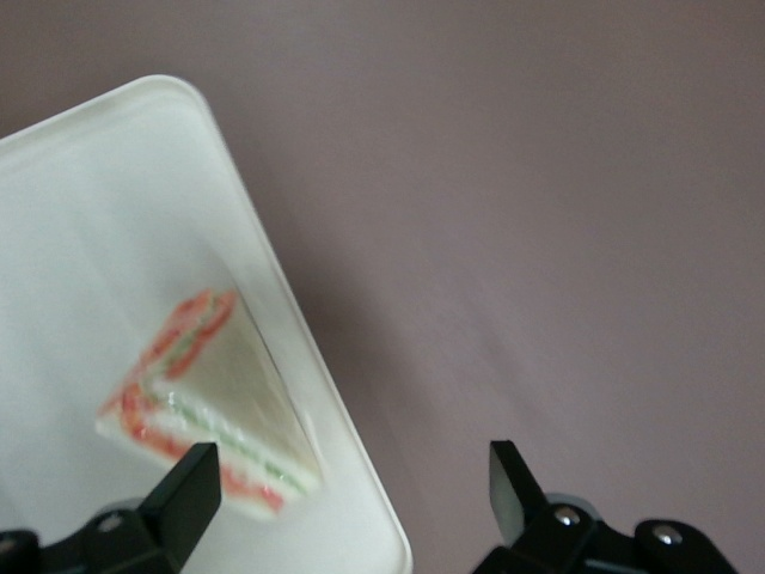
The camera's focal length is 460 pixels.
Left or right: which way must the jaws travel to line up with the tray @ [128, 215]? left
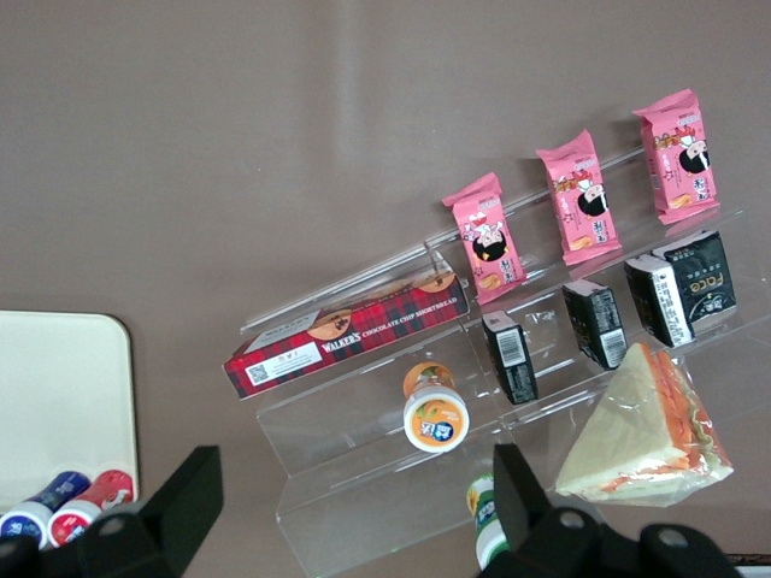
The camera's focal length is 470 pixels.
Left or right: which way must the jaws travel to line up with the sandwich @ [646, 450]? right
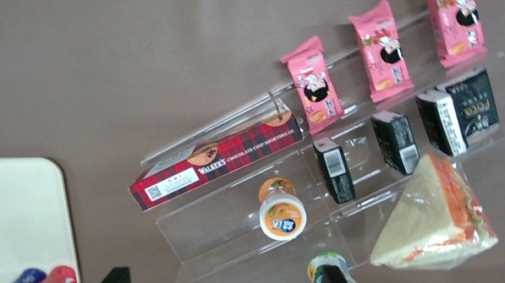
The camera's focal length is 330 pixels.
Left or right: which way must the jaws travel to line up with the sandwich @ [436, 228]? right
